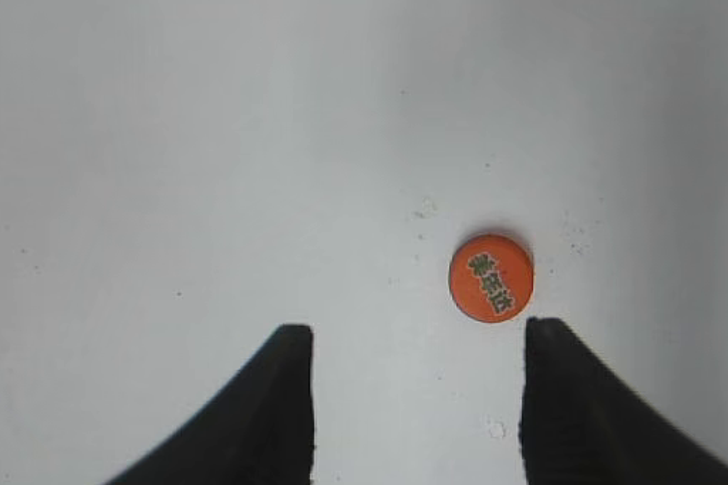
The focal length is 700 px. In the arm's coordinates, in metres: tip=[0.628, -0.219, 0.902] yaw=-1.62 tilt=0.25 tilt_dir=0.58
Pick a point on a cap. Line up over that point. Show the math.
Cap: at (492, 278)
Going straight down, the gripper lands at: (466, 229)
Offset right in the picture: about 0.010 m
Offset up in the picture: about -0.016 m
Picture right, in the arm's axes = (cos(yaw), sin(yaw)) = (cos(-1.62), sin(-1.62)) = (-0.049, -0.999)
Picture up, in the arm's axes = (-sin(yaw), cos(yaw)) = (0.999, -0.049)
Move = offset right * picture right + offset up * picture up = 0.010 * (-0.049, -0.999) + (-0.016) * (0.999, -0.049) = (-0.016, -0.009) m
New position = tip + move = (0.628, -0.219) + (-0.016, -0.009) = (0.612, -0.228) m
Length of the move = sqrt((-0.016)^2 + (-0.009)^2) = 0.018 m
Lined up already (within 0.02 m)? 0.018 < 0.02, so yes
